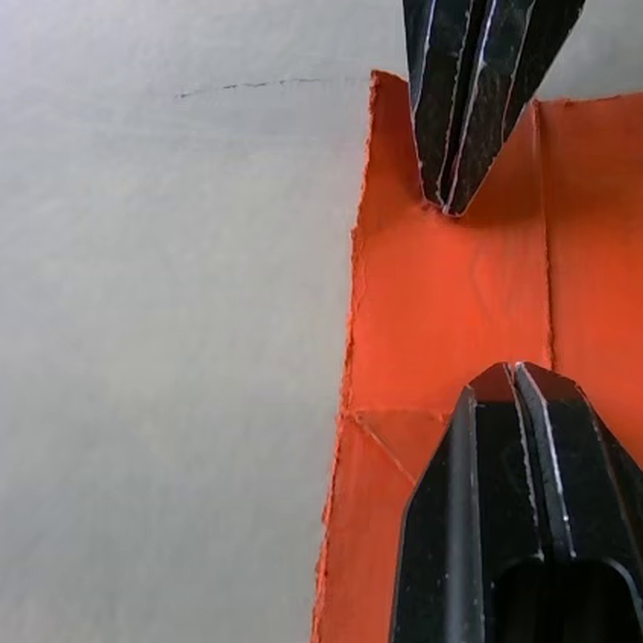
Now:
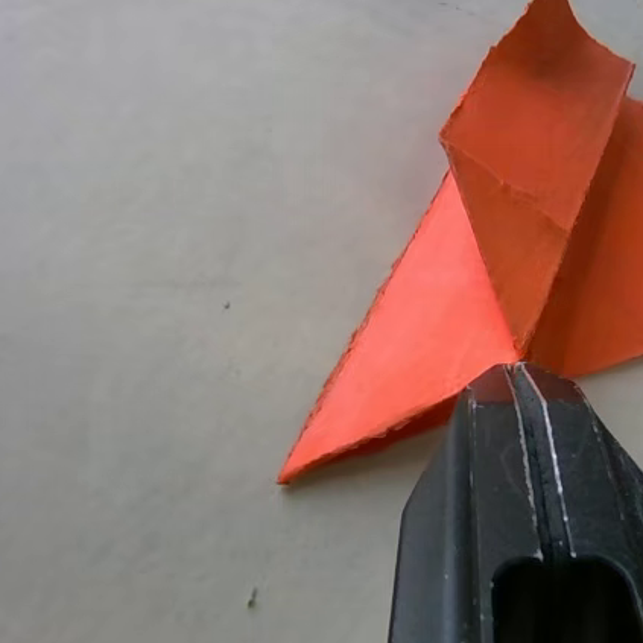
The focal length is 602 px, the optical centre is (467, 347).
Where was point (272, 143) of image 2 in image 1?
[135, 398]
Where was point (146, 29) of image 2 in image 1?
out of view
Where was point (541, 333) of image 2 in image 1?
hidden
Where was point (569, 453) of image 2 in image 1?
on the gripper
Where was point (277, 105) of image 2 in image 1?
[123, 336]
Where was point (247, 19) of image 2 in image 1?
[47, 223]
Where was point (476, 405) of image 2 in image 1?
on the gripper
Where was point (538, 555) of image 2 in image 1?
on the gripper
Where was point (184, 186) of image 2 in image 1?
[42, 521]
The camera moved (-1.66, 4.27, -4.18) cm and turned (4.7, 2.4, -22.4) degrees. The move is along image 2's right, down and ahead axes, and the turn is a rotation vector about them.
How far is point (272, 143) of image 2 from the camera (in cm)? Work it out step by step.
Same point in image 1: (135, 398)
Lens distortion: small
Without the rotation = (135, 398) rotated by (-4.7, -2.4, 22.4) degrees = (98, 309)
Shift in x = 98 - 272 = -174 px
Pixels from centre = 98 - 467 = -369 px
Depth = (focal length · move right - pixels from centre · move ahead) / shift = (602 · (-1.66) - (-369) · (-4.18)) / (-174) = (-999.32 - 1542.42) / (-174) = -2541.74 / (-174) = 14.6 cm
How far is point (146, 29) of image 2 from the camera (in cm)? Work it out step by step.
Same point in image 1: out of view, so can't triangulate
Depth ≈ 15.4 cm
